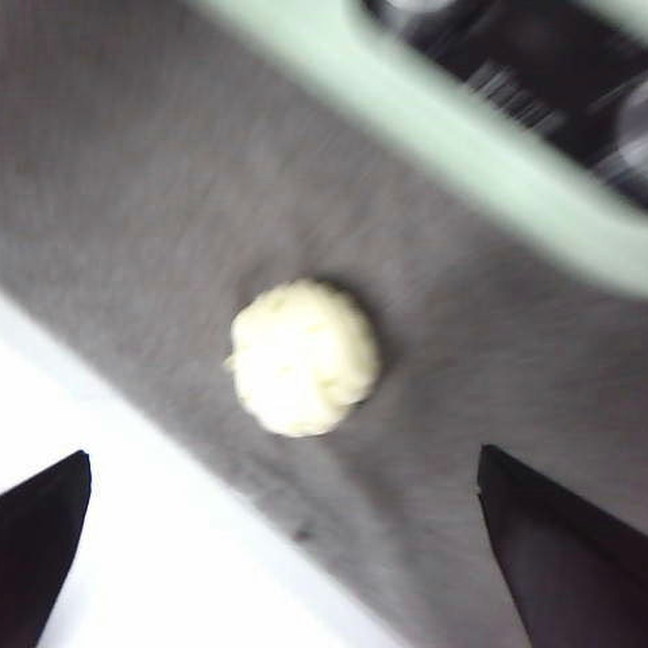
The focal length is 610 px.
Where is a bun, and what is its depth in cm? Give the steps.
Pixel: (301, 357)
Edge pixels: (244, 407), (358, 307)
Size in pixels = √((358 - 244)² + (407 - 307)²) = 152 px
Real size ≈ 5.5 cm
Distance = focal length × real size / size in pixels = 610 × 5.5 / 152 = 22.1 cm
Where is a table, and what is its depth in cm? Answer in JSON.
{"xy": [114, 203], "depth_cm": 25.6}
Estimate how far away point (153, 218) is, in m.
0.25
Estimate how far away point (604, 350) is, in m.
0.23
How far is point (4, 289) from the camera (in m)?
0.26
